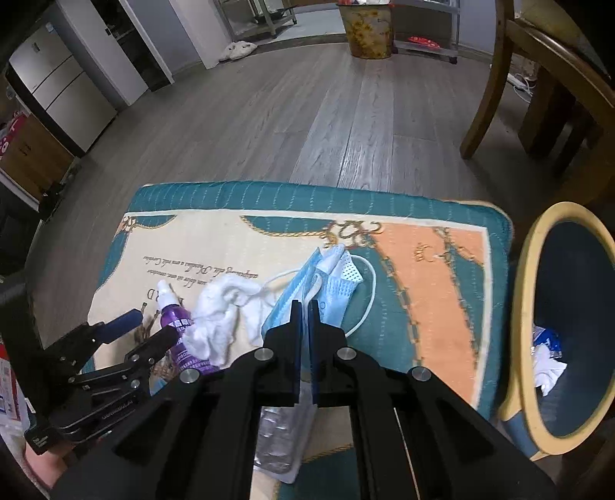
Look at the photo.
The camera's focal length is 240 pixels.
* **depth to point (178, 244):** 9.7 inches.
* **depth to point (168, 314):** 7.4 inches.
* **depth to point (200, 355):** 6.6 inches.
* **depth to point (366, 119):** 23.4 inches.
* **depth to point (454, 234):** 7.0 inches.
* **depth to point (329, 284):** 6.0 inches.
